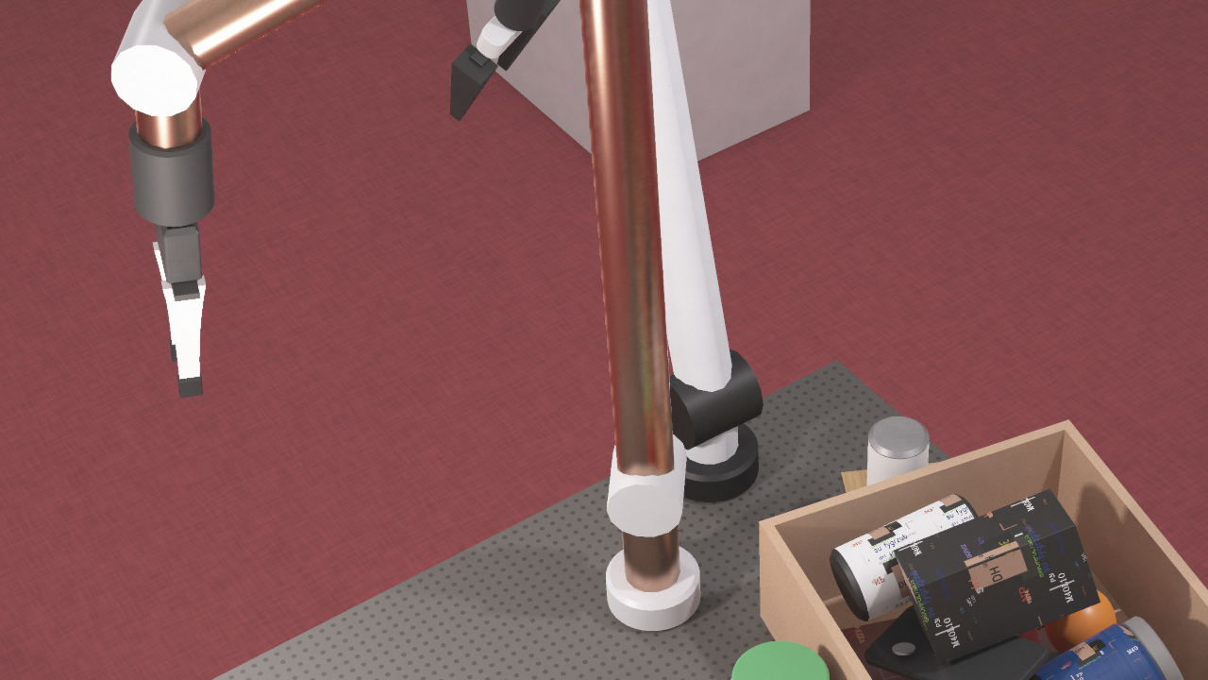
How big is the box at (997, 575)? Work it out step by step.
Physical size ≈ 14.2 cm
Edge pixels: (915, 608), (1081, 543)
Size in pixels = √((1081 - 915)² + (608 - 543)²) = 178 px
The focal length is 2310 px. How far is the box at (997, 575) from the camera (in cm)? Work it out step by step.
Distance from the camera = focal length × physical size / size in pixels = 2310 × 14.2 / 178 = 184.3 cm
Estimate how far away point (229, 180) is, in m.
4.00
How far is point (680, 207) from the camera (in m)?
2.00
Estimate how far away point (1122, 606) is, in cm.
202.4
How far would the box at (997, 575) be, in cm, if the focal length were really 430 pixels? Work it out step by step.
Distance from the camera = focal length × physical size / size in pixels = 430 × 14.2 / 178 = 34.3 cm
